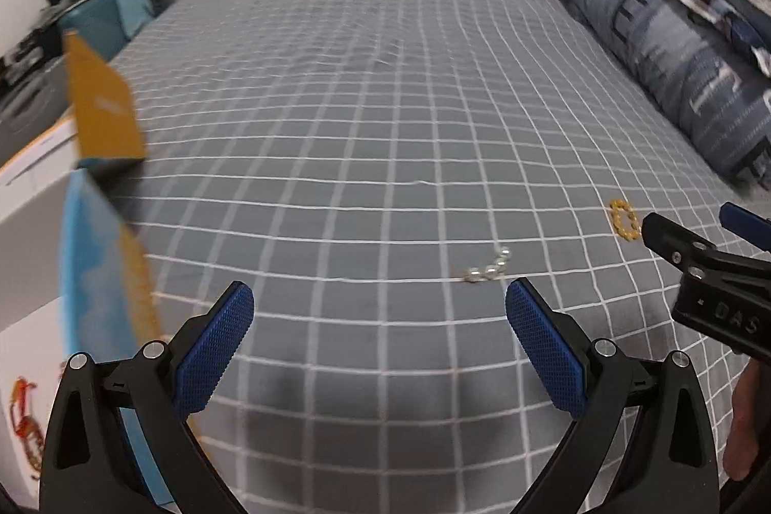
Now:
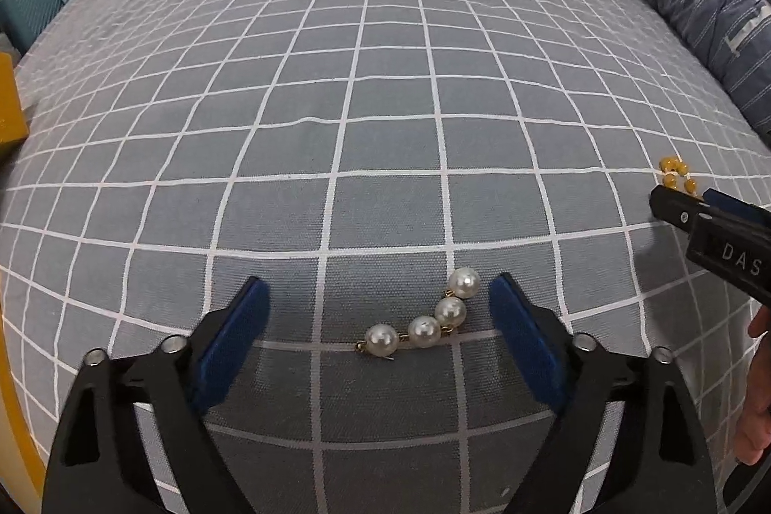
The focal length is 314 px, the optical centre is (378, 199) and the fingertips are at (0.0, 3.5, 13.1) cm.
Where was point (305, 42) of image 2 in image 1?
[404, 133]
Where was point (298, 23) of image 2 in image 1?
[394, 116]
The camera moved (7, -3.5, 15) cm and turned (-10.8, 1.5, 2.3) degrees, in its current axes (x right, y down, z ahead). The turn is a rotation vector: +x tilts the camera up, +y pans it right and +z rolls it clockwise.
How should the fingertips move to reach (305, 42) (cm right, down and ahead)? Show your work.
Match in image 1: (404, 133)
Lens distortion: too large to triangulate
Depth ≈ 20.7 cm
Right of the camera ≈ -5.4 cm
Down from the camera ≈ -11.5 cm
Offset = (right, down, depth) − fingertips = (-5.4, -11.5, 20.7) − (0.0, 3.5, 13.1) = (-5.4, -15.0, 7.6) cm
Between the fingers? no
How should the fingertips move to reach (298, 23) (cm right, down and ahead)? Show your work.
Match in image 1: (394, 116)
Lens distortion: too large to triangulate
Depth ≈ 22.5 cm
Right of the camera ≈ -6.6 cm
Down from the camera ≈ -14.5 cm
Offset = (right, down, depth) − fingertips = (-6.6, -14.5, 22.5) − (0.0, 3.5, 13.1) = (-6.6, -18.0, 9.4) cm
Between the fingers? no
